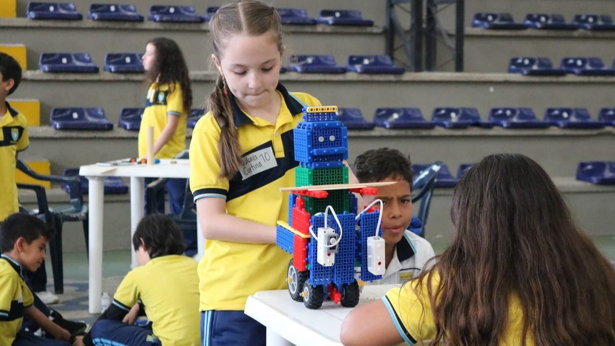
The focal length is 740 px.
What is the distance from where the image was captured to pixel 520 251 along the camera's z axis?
1226 millimetres

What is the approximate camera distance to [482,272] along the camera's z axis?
1218mm

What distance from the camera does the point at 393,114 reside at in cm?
711

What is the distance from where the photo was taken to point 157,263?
2992mm

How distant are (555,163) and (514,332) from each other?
21.8 feet

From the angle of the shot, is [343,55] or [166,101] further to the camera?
[343,55]

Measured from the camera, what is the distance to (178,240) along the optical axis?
318cm

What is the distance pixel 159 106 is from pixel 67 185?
0.78 m

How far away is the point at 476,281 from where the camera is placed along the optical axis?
4.00 ft

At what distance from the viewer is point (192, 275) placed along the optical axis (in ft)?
9.61

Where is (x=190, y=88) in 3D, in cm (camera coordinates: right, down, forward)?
(-77, -55, 486)

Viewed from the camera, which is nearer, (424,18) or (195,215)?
(195,215)

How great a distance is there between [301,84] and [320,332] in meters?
5.80

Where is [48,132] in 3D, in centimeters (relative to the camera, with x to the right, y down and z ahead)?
(-218, -34, 623)

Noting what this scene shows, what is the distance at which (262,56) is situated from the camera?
5.16ft

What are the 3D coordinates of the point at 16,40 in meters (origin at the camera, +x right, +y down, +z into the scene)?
(-2.68, -1.22, 6.83)

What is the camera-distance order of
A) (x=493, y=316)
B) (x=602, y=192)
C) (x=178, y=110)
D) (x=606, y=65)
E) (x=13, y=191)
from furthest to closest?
(x=606, y=65) → (x=602, y=192) → (x=178, y=110) → (x=13, y=191) → (x=493, y=316)

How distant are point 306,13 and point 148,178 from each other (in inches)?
132

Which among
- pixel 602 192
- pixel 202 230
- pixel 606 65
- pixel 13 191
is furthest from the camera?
pixel 606 65

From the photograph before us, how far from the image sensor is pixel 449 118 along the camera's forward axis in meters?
7.24

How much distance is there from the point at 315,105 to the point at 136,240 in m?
1.77

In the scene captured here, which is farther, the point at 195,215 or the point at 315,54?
the point at 315,54

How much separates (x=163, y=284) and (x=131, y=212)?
5.31 ft
